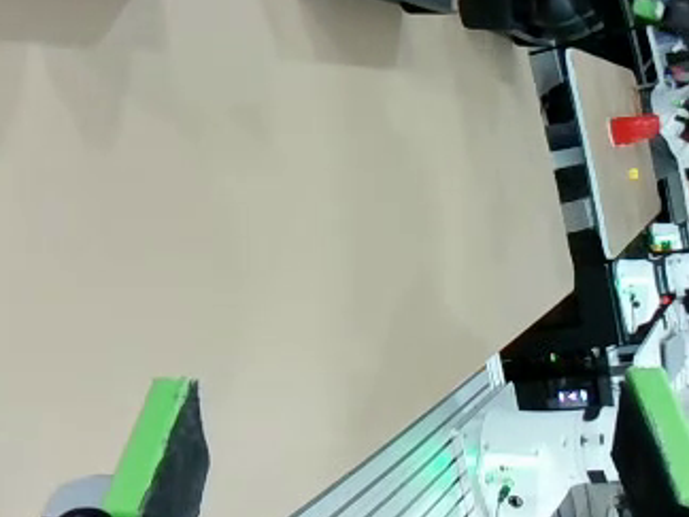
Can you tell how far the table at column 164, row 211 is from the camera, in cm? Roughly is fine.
49 cm from the camera.
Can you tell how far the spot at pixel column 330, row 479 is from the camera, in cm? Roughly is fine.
59 cm from the camera.
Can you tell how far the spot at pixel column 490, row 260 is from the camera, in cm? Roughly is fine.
106 cm from the camera.
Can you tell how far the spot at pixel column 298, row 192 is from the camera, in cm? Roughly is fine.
65 cm from the camera.
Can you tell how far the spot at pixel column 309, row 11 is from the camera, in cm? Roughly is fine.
71 cm from the camera.
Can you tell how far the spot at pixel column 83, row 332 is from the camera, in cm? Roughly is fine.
41 cm from the camera.
